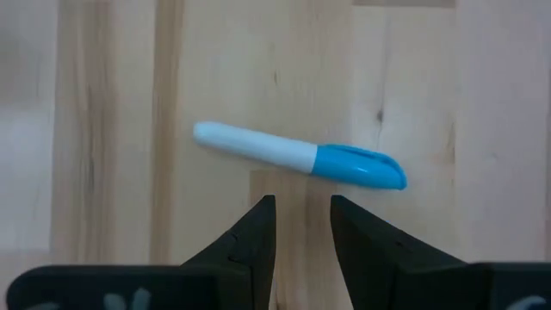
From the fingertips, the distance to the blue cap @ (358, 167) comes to 26 mm.
